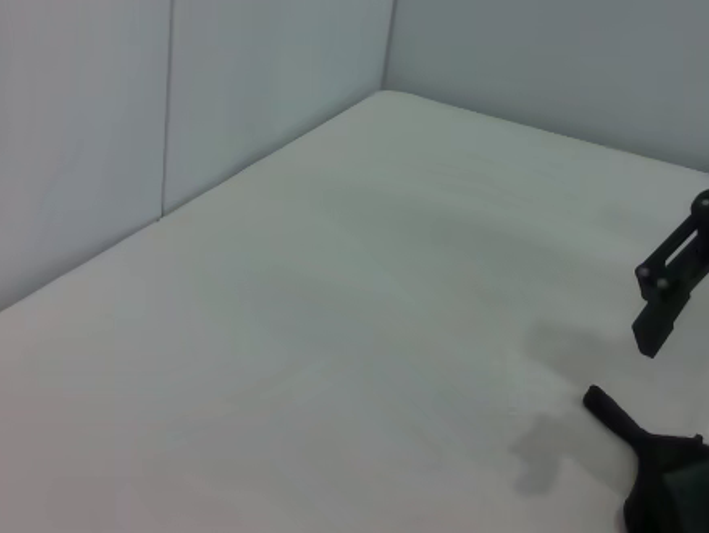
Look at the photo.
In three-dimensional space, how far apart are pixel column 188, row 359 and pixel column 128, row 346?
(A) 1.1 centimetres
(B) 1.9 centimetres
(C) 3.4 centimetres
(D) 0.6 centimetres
C
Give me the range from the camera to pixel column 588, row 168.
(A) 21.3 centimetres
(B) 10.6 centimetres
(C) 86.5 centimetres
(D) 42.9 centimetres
C
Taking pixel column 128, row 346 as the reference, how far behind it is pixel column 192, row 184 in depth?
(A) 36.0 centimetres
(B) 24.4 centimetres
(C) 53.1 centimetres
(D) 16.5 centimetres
D
